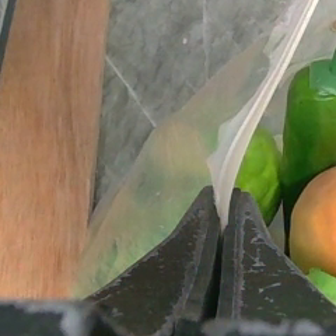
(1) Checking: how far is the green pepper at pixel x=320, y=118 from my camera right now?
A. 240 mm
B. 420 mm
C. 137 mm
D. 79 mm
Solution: A
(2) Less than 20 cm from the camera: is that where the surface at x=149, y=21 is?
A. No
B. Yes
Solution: A
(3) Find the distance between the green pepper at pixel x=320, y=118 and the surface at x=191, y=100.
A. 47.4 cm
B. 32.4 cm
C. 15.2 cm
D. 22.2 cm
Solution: C
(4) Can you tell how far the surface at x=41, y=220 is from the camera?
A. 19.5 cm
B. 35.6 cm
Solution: B
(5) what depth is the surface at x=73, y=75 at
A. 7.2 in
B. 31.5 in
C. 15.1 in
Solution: C
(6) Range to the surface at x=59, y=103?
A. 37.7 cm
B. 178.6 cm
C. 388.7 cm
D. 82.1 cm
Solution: A
